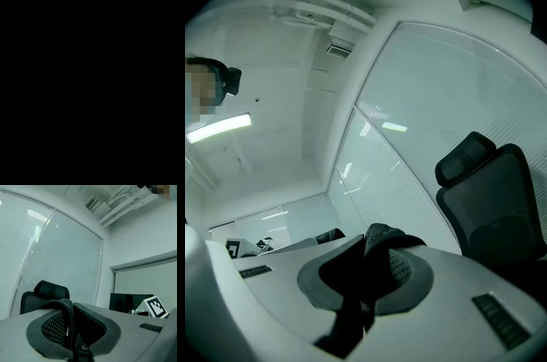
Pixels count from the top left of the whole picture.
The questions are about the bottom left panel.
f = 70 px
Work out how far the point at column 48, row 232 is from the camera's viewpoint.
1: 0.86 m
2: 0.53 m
1

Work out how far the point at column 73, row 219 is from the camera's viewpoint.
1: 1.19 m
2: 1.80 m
1

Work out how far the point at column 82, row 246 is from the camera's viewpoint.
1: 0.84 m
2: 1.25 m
2

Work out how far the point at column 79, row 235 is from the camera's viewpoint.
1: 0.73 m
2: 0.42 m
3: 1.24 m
3

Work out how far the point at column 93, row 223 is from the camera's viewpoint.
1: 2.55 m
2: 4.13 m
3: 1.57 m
3

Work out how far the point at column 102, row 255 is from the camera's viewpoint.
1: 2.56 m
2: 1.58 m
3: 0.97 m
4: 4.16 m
2

